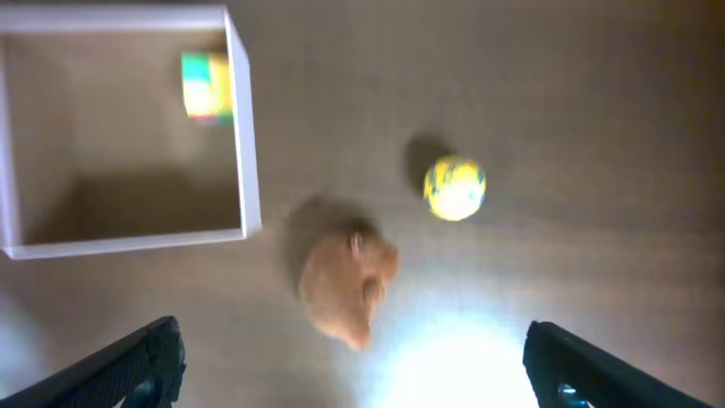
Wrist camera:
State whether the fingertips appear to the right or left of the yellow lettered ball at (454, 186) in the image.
Left.
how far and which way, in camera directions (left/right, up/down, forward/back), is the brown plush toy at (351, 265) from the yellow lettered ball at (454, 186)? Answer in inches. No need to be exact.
Left 4 in; down 3 in; back 1 in.
